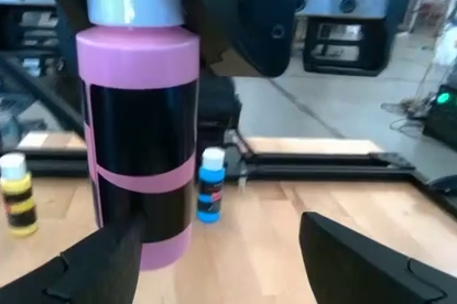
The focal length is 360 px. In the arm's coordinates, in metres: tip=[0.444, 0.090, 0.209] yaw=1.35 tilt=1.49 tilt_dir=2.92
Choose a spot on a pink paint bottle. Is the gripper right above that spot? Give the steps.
Pink paint bottle: pixel (140, 136)
Spot straight below the gripper: below the image
Offset right in the image ≈ -0.025 m
Offset up in the image ≈ -0.004 m
Image right, in the arm's axes = (cos(yaw), sin(yaw)) = (cos(1.35), sin(1.35)) = (0.219, 0.976)
Image up, in the arm's axes = (-sin(yaw), cos(yaw)) = (-0.976, 0.219)
Move = offset right × image right + offset up × image up = -0.025 × (0.219, 0.976) + (-0.004) × (-0.976, 0.219) = (-0.002, -0.025) m
Target = tip + move = (0.444, 0.090) + (-0.002, -0.025) = (0.442, 0.065) m
Length of the move = √((-0.002)² + (-0.025)²) = 0.025 m
Lined up (within 0.02 m)? 0.025 ≥ 0.02, so no
